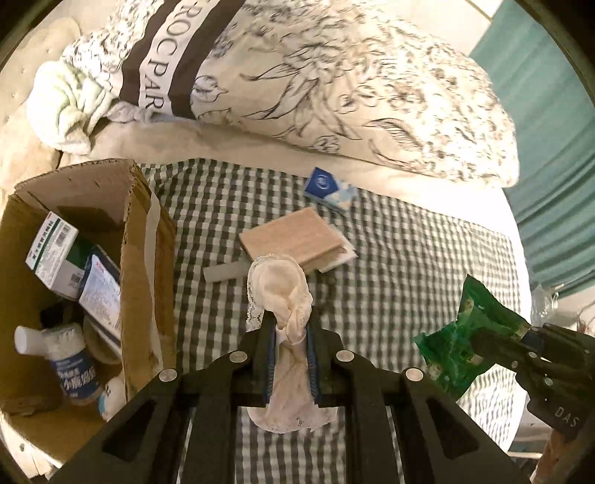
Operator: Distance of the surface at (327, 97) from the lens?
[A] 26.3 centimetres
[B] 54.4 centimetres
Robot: A
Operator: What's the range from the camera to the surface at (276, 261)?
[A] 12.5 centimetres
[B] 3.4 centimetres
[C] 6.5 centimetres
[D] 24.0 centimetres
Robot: A
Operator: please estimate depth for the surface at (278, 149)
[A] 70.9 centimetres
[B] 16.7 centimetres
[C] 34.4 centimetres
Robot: C
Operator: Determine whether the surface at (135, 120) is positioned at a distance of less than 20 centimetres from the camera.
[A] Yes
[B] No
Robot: B
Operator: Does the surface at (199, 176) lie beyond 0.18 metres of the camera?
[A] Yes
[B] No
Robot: A
